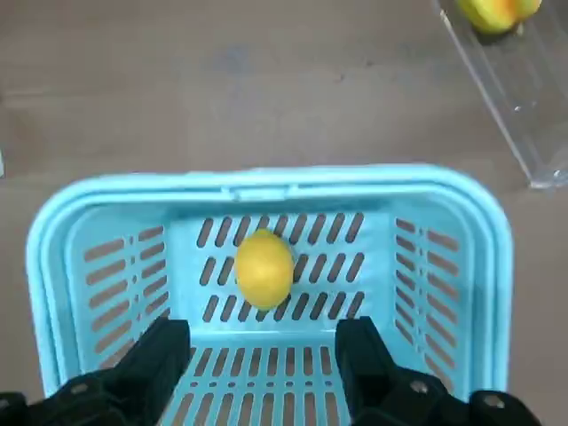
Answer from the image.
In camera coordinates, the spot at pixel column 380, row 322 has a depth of 409 millimetres.
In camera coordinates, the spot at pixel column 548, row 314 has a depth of 405 millimetres.
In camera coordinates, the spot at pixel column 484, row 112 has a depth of 377 millimetres.
